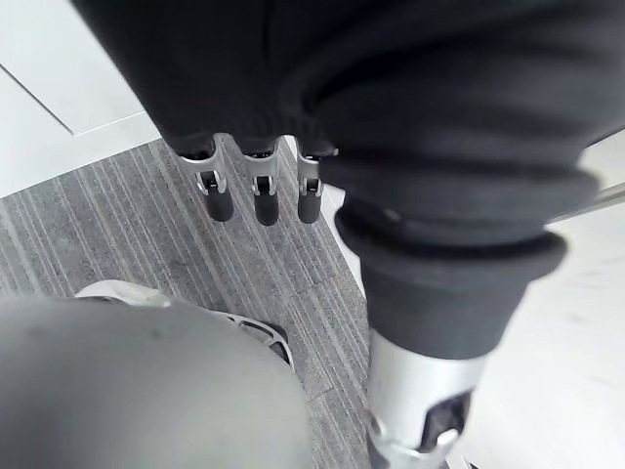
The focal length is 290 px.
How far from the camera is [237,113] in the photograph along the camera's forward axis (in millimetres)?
79

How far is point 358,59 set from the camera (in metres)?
0.053

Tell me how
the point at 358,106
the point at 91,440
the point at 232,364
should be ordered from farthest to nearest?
the point at 232,364
the point at 91,440
the point at 358,106

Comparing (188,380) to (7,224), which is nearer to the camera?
(188,380)

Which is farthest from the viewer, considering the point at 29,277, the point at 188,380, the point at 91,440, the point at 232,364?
the point at 29,277

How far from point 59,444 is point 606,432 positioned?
1.095 feet

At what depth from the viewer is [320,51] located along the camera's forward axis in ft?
0.176

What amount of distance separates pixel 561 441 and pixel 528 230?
1.148ft

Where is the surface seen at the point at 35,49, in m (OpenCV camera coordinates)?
(-0.327, -0.220, 0.329)

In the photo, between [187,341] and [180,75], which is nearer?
[180,75]

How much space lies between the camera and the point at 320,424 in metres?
0.581

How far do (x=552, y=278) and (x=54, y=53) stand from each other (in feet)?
1.823

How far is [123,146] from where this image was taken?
0.569 meters

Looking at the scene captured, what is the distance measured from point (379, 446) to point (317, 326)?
54.1 cm

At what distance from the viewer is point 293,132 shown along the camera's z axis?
8.5 centimetres

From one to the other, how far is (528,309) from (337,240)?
1.380ft

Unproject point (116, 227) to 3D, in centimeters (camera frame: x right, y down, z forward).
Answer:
(-38.8, -2.9, 56.0)

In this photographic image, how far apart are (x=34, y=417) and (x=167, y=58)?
0.310 feet

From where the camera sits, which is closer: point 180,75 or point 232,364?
point 180,75

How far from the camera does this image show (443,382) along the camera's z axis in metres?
0.066

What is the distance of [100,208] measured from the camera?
0.559 metres

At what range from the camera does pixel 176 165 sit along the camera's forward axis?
0.591 m

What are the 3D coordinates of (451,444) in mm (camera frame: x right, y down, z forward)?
(37, 57, 83)
